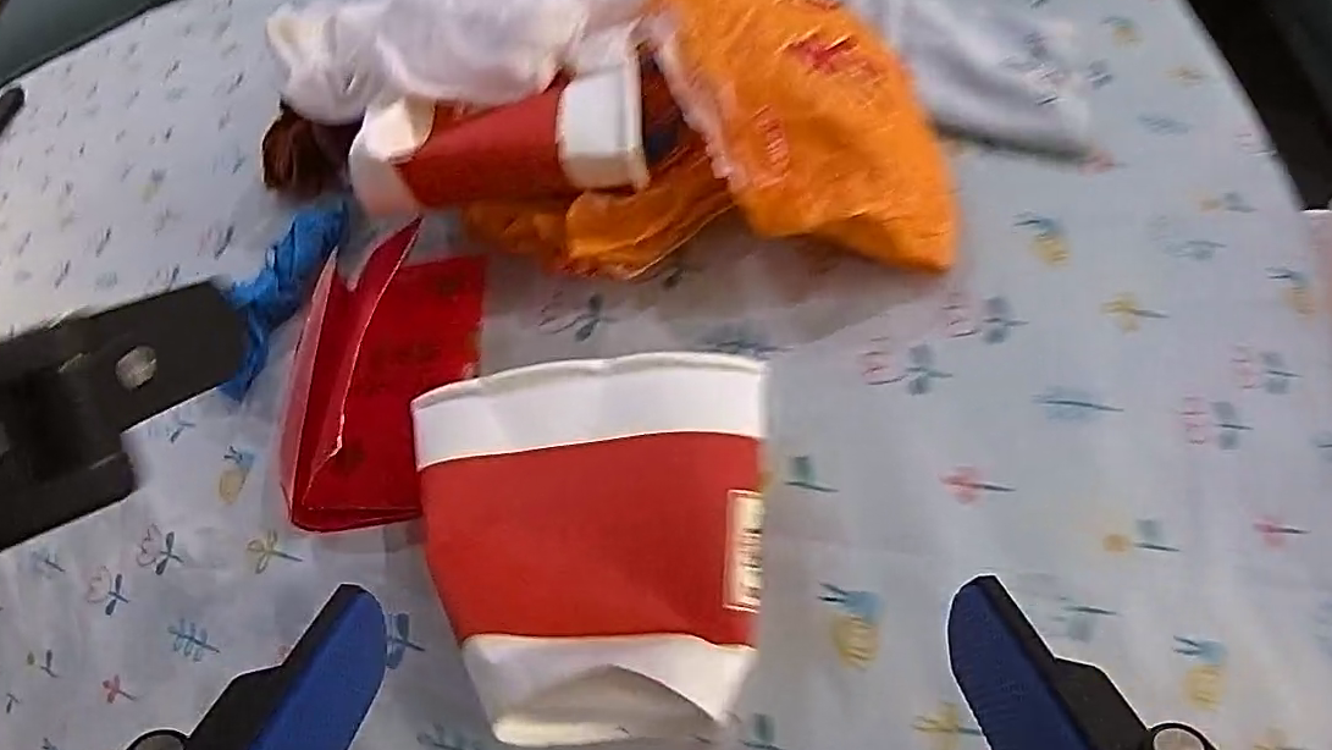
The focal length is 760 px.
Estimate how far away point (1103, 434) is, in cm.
18.4
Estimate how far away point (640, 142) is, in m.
0.20
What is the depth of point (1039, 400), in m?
0.19
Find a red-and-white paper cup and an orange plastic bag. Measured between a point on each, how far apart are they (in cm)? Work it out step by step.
Red-and-white paper cup: pixel (587, 497), depth ≈ 16.6 cm
Orange plastic bag: pixel (811, 122), depth ≈ 19.8 cm
Difference across the image ≈ 11.3 cm
Depth difference = 19.8 − 16.6 = 3.2 cm
Distance = √(difference across the image² + depth difference²) = √(11.3² + 3.2²) = 11.7 cm
